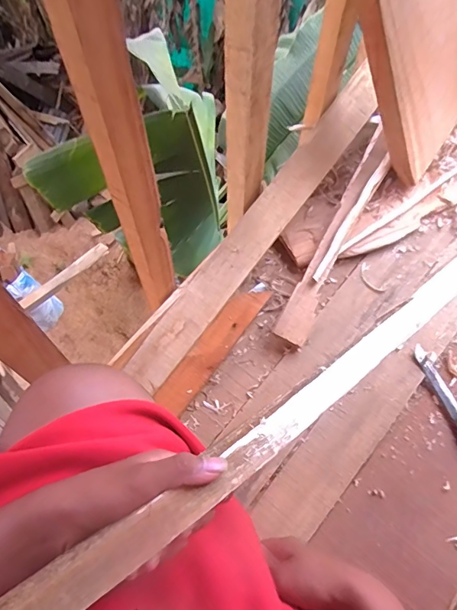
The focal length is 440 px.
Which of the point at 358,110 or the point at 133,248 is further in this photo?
the point at 358,110

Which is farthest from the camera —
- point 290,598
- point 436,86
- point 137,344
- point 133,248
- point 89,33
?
point 436,86

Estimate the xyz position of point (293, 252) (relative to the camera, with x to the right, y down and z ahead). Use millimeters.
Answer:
(100, -71, 717)

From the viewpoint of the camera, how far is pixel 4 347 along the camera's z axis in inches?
16.81

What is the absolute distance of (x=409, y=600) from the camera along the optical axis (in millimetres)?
495

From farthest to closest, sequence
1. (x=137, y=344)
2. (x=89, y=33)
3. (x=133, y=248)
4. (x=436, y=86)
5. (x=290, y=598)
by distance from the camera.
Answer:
(x=436, y=86) → (x=137, y=344) → (x=133, y=248) → (x=290, y=598) → (x=89, y=33)

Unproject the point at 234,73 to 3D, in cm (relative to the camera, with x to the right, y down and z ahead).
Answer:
(0.5, -24.9, 55.1)

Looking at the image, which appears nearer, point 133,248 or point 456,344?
point 133,248

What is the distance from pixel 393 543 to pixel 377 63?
61.0 cm

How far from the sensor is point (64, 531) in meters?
0.29

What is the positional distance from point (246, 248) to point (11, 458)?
43.2 cm

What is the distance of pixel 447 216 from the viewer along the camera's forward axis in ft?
2.46

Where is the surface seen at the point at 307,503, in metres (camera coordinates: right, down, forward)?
(0.104, 0.266, 0.548)

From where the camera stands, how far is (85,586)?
0.25 meters

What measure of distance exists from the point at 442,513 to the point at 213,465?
0.41 meters

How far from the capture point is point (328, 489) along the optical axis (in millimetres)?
559

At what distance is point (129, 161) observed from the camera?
447 millimetres

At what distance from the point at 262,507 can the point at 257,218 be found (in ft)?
1.35

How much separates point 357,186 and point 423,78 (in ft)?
0.50

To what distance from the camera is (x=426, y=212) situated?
74.7 cm

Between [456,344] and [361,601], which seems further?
[456,344]

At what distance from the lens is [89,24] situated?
0.35 metres

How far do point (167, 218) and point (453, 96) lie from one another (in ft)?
2.21
